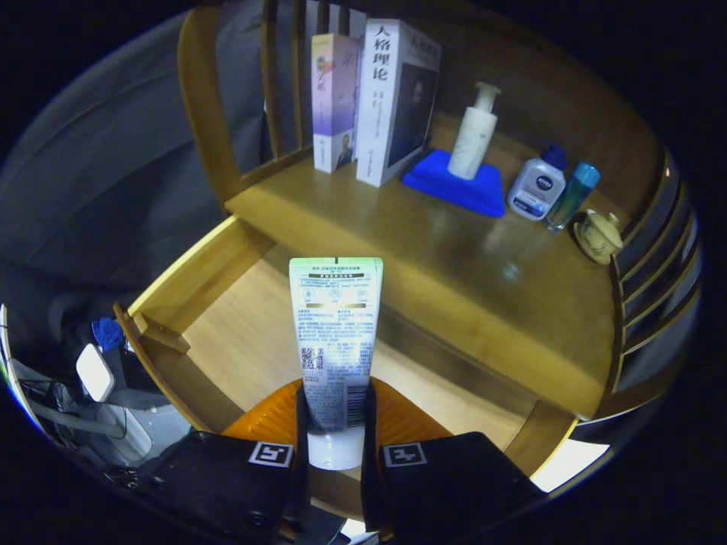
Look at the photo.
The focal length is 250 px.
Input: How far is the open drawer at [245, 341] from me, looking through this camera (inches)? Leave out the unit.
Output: 9.5
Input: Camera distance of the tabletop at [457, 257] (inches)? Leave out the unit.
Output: 7.5
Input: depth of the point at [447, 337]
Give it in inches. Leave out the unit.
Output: 5.8
